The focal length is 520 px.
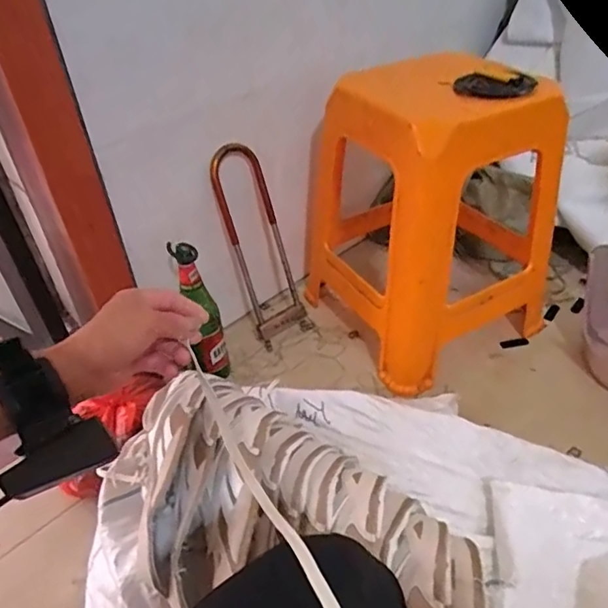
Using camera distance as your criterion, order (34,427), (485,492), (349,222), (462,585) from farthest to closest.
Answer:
(349,222)
(485,492)
(462,585)
(34,427)

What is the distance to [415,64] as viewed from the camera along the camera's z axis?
83.6cm

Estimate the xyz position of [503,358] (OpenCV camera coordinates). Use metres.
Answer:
(0.387, 0.106, 1.016)

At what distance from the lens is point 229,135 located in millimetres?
1019

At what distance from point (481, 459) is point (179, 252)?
533 millimetres

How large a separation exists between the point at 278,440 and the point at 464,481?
29.3cm

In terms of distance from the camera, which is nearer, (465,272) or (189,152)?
(189,152)

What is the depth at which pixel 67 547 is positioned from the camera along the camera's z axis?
770 mm

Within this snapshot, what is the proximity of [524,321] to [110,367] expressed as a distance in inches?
33.07

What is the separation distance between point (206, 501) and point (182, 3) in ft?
1.934

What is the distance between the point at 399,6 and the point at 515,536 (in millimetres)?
1109

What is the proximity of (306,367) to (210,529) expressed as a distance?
18.06 inches

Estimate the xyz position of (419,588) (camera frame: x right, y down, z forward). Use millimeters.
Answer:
(107, 263, 483)

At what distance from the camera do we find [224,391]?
25.44 inches

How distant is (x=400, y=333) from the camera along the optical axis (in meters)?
0.907

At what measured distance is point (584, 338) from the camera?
3.373ft

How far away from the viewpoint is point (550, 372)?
1.008 metres

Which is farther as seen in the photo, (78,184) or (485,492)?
(78,184)

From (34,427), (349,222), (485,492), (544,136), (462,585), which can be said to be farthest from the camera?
(349,222)

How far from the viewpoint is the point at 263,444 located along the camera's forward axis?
1.879ft

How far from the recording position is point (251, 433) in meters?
0.586

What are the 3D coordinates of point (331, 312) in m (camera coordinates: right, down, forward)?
(0.059, 0.019, 1.108)

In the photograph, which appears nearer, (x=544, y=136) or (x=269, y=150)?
(x=544, y=136)
